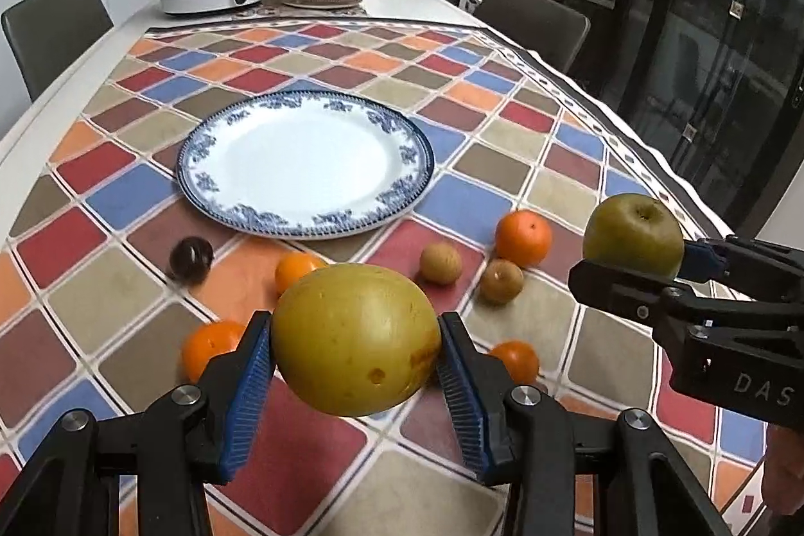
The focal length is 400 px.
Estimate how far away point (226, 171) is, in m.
0.310
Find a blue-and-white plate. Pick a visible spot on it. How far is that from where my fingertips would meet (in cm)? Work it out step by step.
Where the fingertips would meet: at (354, 323), depth ~ 13.1 cm
Blue-and-white plate: at (289, 165), depth ~ 32.7 cm
Ahead = object depth - fingertip depth = 32.7 - 13.1 = 19.6 cm
Right of the fingertips ~ -5.5 cm
Down from the fingertips ~ -8.1 cm
Distance = sqrt(ahead**2 + right**2 + down**2) = sqrt(19.6**2 + (-5.5)**2 + (-8.1)**2) = 21.9 cm
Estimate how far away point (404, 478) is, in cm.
15.8
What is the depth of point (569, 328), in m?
0.226
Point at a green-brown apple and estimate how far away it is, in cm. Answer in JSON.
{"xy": [632, 232], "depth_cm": 12.9}
